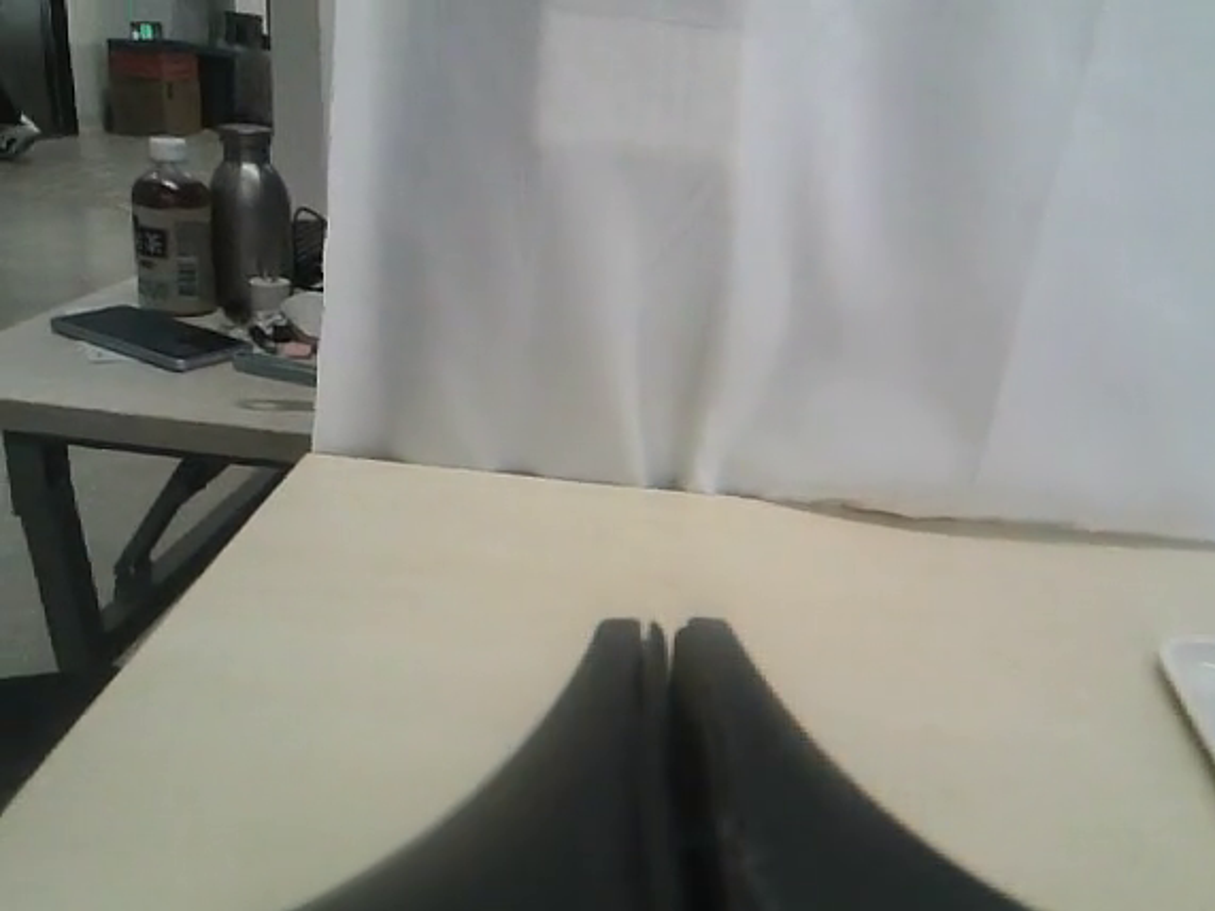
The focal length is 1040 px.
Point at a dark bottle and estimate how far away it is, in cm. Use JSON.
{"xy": [173, 207], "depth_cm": 94.4}
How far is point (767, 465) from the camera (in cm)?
68.7
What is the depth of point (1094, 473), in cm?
67.4
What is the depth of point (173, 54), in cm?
438.5
